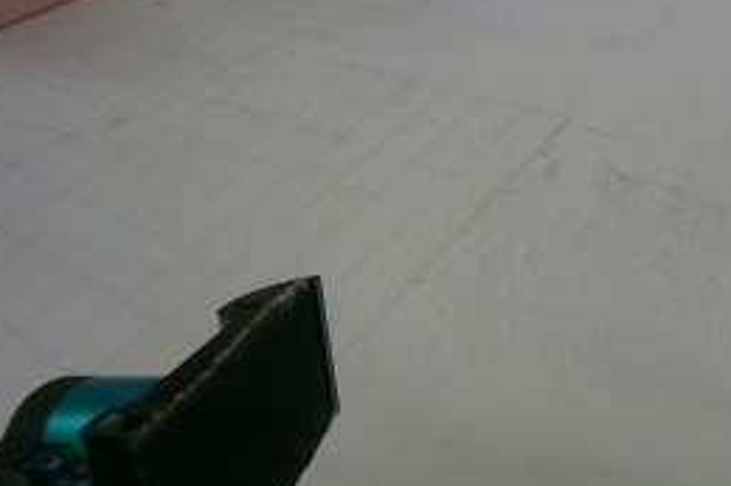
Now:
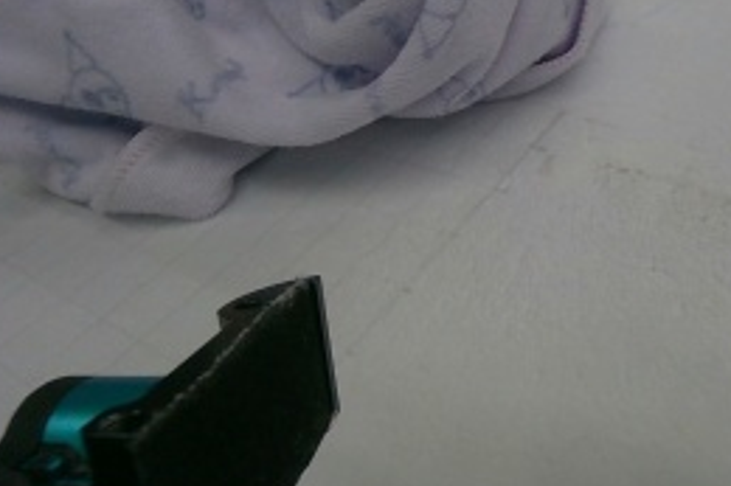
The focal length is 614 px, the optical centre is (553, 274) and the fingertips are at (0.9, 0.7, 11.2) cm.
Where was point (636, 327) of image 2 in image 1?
[633, 320]
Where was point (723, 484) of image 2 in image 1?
[713, 465]
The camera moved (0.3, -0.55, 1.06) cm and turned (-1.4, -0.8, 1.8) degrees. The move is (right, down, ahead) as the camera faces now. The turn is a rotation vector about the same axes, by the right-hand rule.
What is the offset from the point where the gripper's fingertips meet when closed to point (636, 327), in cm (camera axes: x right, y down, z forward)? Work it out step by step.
Match in image 1: (633, 320)
Lens distortion: small
With the camera's turn undone = (633, 320) rotated by (1.4, 0.8, -1.8) degrees = (643, 302)
Parallax in y = 302 - 327 = -25 px
Pixels from centre = 302 - 274 = 28 px
Depth = (focal length · move down - pixels from centre · move ahead) / parallax = (614 · (-0.55) - 28 · 1.06) / (-25) = (-337.7 - 29.68) / (-25) = -367.38 / (-25) = 14.7 cm
Right of the camera = (x - centre x) · depth / focal length = (636 - 553) · 14.7 / 614 = 2.0 cm
Down from the camera = (y - centre y) · depth / focal length = (327 - 274) · 14.7 / 614 = 1.3 cm
Offset = (right, down, depth) - fingertips = (2.0, 1.3, 14.7) - (0.9, 0.7, 11.2) = (1.1, 0.6, 3.5) cm
If I closed now, would that point be between the fingertips? no
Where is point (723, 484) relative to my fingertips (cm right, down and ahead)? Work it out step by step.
Match in image 1: (713, 465)
Lens distortion: small
With the camera's turn undone = (713, 465) rotated by (1.4, 0.8, -1.8) degrees = (727, 444)
Parallax in y = 444 - 484 = -40 px
Pixels from centre = 444 - 274 = 170 px
Depth = (focal length · move down - pixels from centre · move ahead) / parallax = (614 · (-0.55) - 170 · 1.06) / (-40) = (-337.7 - 180.2) / (-40) = -517.9 / (-40) = 12.9 cm
Right of the camera = (x - centre x) · depth / focal length = (723 - 553) · 12.9 / 614 = 3.6 cm
Down from the camera = (y - centre y) · depth / focal length = (484 - 274) · 12.9 / 614 = 4.4 cm
Offset = (right, down, depth) - fingertips = (3.6, 4.4, 12.9) - (0.9, 0.7, 11.2) = (2.7, 3.7, 1.7) cm
If I closed now, would that point be between the fingertips? no
